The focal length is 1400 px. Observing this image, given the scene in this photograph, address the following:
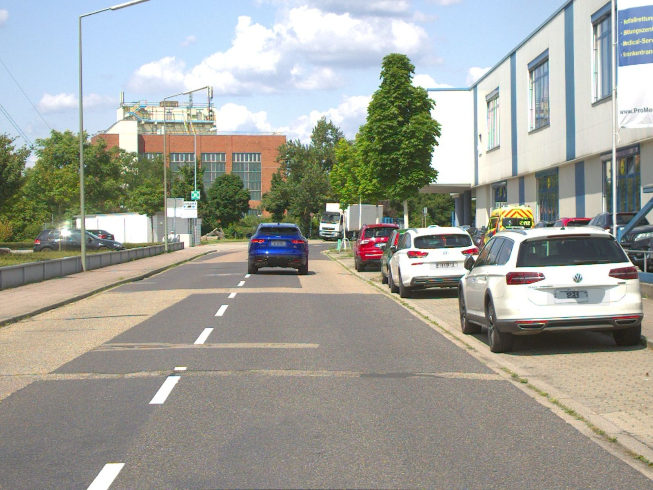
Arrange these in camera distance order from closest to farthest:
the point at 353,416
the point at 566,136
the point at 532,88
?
the point at 353,416 → the point at 566,136 → the point at 532,88

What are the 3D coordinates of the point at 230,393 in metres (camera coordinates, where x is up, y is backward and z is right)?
(-1.30, -12.29, -0.85)

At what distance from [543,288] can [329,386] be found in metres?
4.22

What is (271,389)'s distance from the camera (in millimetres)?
12802

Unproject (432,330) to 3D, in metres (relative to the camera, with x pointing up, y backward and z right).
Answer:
(-1.24, -20.40, 1.54)

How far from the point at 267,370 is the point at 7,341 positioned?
5.87 meters

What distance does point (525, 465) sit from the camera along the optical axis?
8964 mm

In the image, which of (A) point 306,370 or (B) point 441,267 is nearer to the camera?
(A) point 306,370

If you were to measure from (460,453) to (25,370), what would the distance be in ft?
21.6

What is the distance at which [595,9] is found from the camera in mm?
55298

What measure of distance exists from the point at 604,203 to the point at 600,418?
45379mm

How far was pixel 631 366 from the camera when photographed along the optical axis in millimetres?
15000

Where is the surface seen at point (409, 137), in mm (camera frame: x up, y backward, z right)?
(2975, -39072, 2309)

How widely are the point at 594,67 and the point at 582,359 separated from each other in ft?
134

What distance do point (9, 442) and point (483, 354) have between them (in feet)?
27.8

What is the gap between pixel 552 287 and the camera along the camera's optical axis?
644 inches

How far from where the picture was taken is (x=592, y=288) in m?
16.3

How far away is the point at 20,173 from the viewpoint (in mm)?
38241

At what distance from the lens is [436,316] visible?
23868 millimetres

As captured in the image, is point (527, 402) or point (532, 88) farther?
point (532, 88)

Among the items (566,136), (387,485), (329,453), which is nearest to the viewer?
(387,485)

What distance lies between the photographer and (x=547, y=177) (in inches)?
2727
